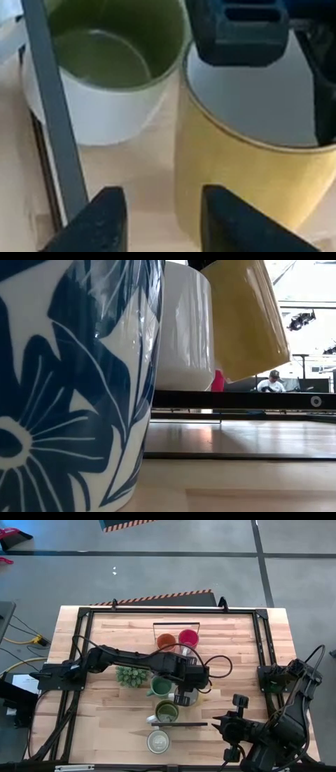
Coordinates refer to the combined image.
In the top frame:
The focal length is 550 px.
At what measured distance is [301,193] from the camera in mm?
283

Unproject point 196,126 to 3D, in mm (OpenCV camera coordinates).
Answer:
(13, 0, 264)

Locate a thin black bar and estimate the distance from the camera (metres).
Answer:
[46,107], 0.242 metres

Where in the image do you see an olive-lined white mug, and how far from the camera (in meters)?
[105, 48], 0.406 meters

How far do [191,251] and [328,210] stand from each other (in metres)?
0.110

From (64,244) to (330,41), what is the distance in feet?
0.621

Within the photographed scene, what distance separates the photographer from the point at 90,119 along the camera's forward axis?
336 mm

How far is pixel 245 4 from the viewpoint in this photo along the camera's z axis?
8.99 inches

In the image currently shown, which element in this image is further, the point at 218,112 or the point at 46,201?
the point at 46,201

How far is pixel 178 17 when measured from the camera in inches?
13.46

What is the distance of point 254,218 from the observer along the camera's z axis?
0.091m

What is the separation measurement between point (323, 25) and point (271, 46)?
3.4 centimetres

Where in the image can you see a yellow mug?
(265,156)

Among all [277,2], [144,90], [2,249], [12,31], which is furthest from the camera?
[2,249]

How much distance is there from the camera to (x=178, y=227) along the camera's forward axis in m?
0.374

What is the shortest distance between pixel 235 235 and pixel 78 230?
0.024m

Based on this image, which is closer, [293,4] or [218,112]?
[293,4]

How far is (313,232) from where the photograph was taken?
0.404 metres

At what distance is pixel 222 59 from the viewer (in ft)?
0.742

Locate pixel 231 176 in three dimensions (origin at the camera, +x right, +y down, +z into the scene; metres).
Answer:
(0.030, 0.025, 0.273)
